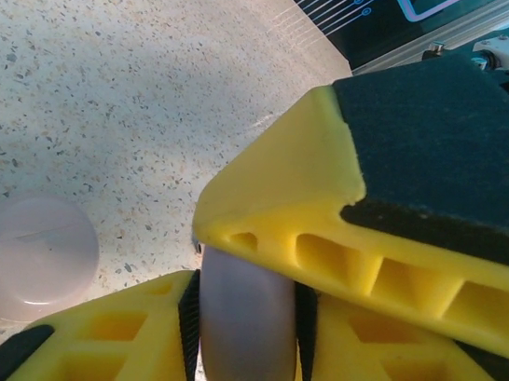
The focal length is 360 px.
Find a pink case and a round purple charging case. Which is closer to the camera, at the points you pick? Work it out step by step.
Pink case: pixel (29, 256), depth ≈ 13.1 cm
Round purple charging case: pixel (245, 326), depth ≈ 6.9 cm
Compare the depths: 6.9 < 13.1
Closer to the camera: round purple charging case
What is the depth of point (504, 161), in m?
0.050
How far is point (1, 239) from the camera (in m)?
0.126
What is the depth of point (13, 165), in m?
0.158
